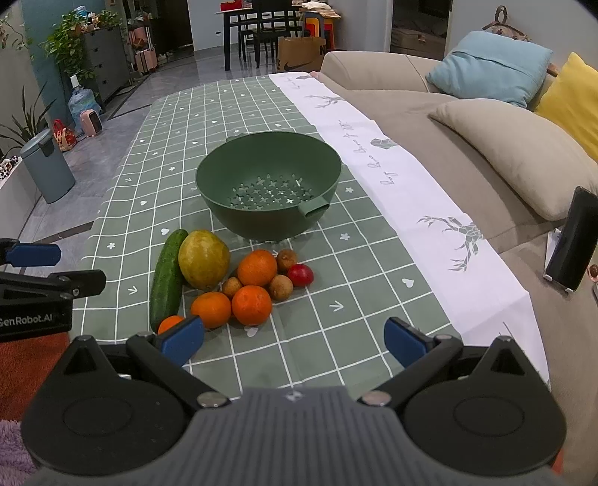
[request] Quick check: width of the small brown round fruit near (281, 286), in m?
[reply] 0.025 m
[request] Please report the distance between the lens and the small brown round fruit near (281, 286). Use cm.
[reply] 30.6 cm
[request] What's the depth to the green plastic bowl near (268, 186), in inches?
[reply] 17.9 in
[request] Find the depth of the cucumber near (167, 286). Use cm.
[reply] 29.6 cm
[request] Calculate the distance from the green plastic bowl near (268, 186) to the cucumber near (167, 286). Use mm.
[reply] 240 mm
